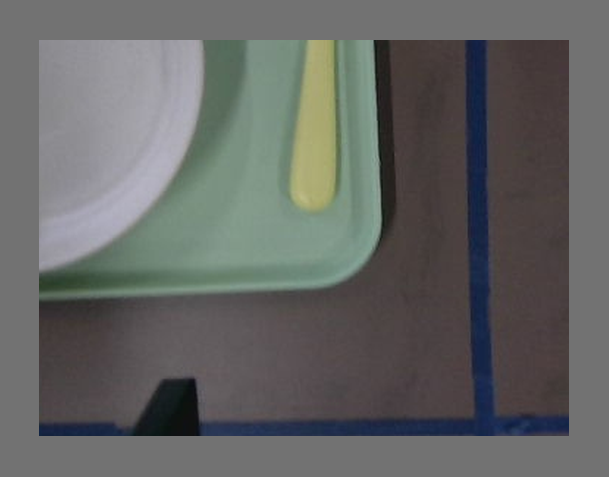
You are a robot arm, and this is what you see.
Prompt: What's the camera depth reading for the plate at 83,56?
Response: 336 millimeters.

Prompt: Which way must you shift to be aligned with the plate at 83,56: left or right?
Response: Left.

